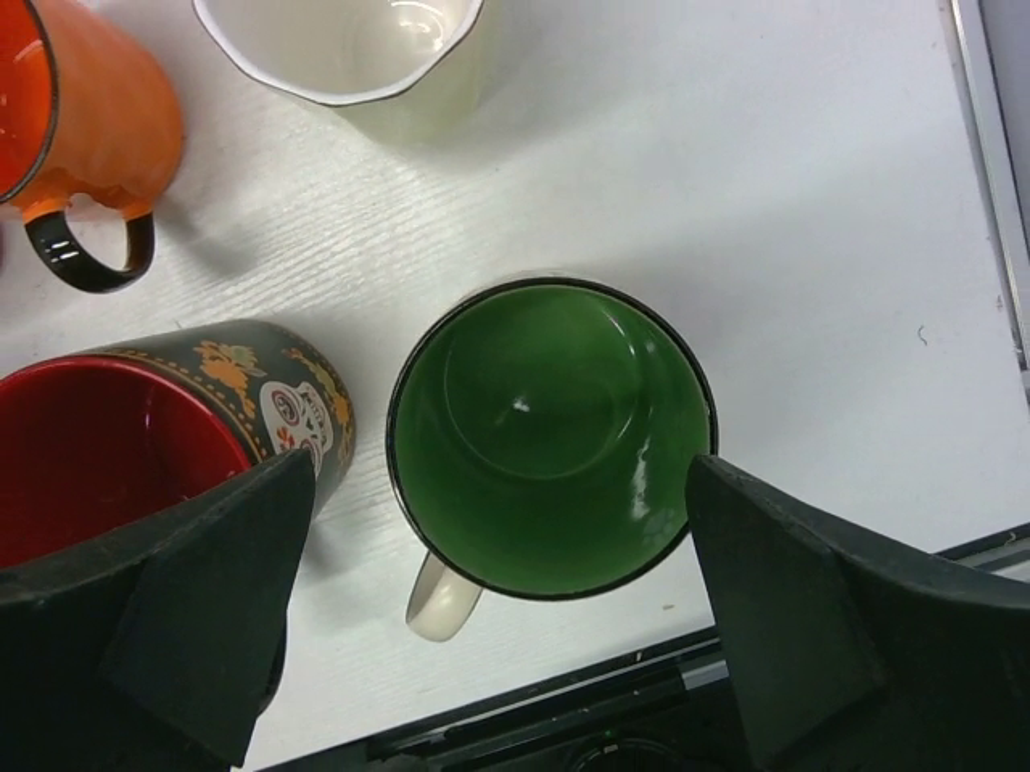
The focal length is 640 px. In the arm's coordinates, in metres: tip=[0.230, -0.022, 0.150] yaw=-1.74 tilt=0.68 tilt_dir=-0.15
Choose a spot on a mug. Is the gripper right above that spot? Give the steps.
Mug: pixel (552, 414)
Where the gripper would land: (509, 367)
Gap right in the image ≈ 0.020 m
Gap up in the image ≈ -0.022 m
Image right, in the arm's axes = (cos(yaw), sin(yaw)) = (cos(-1.74), sin(-1.74)) = (-0.168, -0.986)
Image up, in the arm's axes = (-sin(yaw), cos(yaw)) = (0.986, -0.168)
Move = gap right × image right + gap up × image up = 0.020 × (-0.168, -0.986) + (-0.022) × (0.986, -0.168) = (-0.025, -0.016) m
Goal = tip + move = (0.230, -0.022) + (-0.025, -0.016) = (0.205, -0.038) m
Distance to move = √((-0.025)² + (-0.016)²) = 0.030 m
Lined up (within 0.02 m)? 0.030 ≥ 0.02, so no
